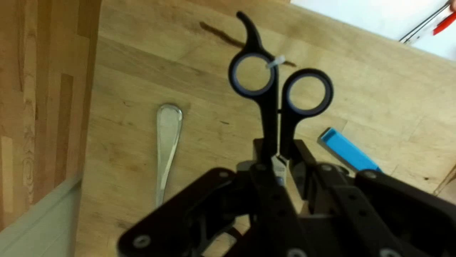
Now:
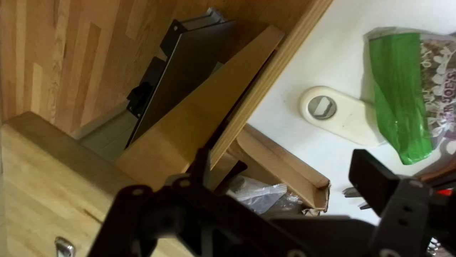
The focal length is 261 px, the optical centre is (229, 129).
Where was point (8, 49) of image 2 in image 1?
out of view
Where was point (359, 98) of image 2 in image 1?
out of view
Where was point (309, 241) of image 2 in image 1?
on the gripper
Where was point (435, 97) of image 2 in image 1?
out of view
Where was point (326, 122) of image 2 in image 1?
out of view
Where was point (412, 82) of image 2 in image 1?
out of view
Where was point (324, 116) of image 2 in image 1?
out of view
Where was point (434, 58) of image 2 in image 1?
out of view
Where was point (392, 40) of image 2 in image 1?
out of view
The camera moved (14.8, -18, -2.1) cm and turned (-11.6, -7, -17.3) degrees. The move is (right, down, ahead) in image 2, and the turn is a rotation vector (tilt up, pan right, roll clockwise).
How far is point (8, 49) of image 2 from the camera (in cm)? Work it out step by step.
Same point in image 1: out of view, so can't triangulate
Depth ≈ 134.8 cm
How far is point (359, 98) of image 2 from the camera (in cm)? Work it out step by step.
Same point in image 1: out of view, so can't triangulate
Depth ≈ 28.2 cm
